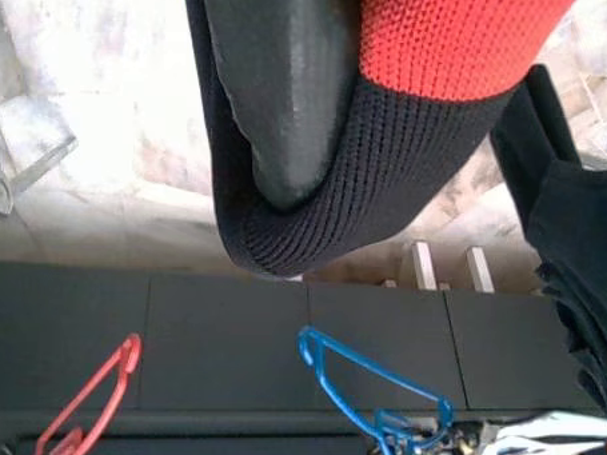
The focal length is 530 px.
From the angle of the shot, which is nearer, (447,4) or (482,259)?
(447,4)

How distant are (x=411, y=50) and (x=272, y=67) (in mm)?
18

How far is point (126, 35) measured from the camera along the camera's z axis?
37.27 inches

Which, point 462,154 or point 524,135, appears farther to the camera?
point 524,135

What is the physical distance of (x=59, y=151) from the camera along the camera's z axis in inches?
41.71

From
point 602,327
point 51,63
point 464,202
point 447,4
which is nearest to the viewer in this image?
point 447,4

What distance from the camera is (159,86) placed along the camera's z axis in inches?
40.69

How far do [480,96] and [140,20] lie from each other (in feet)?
3.181

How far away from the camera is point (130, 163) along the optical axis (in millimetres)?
1198

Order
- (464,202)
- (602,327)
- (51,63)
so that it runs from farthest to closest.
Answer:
(464,202), (51,63), (602,327)

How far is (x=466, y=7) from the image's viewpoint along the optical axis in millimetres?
63

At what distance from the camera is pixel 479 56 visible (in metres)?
0.065

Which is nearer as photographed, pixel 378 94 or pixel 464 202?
pixel 378 94

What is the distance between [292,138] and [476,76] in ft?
0.079

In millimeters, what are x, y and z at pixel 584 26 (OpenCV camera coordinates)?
(522, -373, 987)

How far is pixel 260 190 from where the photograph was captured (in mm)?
80

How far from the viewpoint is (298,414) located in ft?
3.567

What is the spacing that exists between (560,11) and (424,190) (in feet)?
0.093

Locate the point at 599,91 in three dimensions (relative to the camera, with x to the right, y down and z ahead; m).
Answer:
(0.625, -0.287, 1.117)

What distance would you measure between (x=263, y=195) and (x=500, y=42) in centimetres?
3.8

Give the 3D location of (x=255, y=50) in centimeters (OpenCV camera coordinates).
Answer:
(-0.6, -2.4, 7.2)

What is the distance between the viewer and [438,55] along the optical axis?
6.5 centimetres

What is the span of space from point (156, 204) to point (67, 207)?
217mm
